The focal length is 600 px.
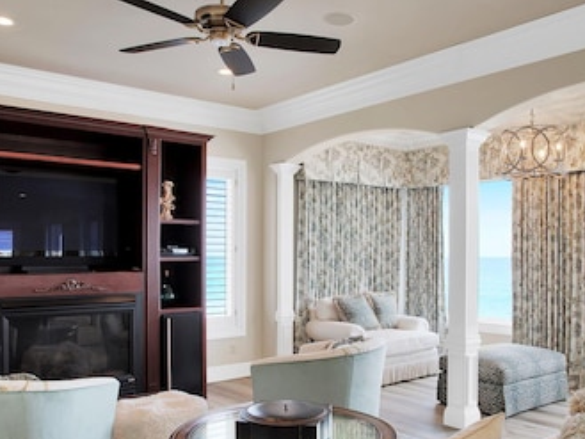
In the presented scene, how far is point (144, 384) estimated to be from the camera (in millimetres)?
5427

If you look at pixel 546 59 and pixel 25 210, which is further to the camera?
pixel 25 210

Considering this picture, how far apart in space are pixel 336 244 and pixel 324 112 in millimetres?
2091

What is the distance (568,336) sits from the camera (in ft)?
20.8

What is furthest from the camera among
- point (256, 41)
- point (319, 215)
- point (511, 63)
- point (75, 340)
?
point (319, 215)

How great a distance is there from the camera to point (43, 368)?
5026 mm

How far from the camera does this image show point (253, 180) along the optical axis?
22.6 feet

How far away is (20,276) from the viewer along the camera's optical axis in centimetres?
490

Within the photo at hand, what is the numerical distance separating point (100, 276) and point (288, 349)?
2.28m

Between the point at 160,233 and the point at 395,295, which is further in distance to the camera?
the point at 395,295

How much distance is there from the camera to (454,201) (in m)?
4.75

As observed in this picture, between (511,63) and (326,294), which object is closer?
(511,63)

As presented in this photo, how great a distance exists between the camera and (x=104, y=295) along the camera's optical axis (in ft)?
17.3

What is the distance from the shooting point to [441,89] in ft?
15.9

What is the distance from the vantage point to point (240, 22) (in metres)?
3.34

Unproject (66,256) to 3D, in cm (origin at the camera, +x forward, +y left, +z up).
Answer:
(546, 198, -34)

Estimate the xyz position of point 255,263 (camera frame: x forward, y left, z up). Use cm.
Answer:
(689, 42, -52)

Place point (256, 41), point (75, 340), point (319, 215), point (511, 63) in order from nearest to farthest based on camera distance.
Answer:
point (256, 41)
point (511, 63)
point (75, 340)
point (319, 215)

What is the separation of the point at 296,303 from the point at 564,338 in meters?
3.02

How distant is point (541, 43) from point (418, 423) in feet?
9.98

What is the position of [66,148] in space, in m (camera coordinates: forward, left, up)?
(5.69, 2.04, 0.63)

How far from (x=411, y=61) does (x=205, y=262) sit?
2.70 meters

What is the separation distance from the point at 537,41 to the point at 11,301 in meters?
4.36
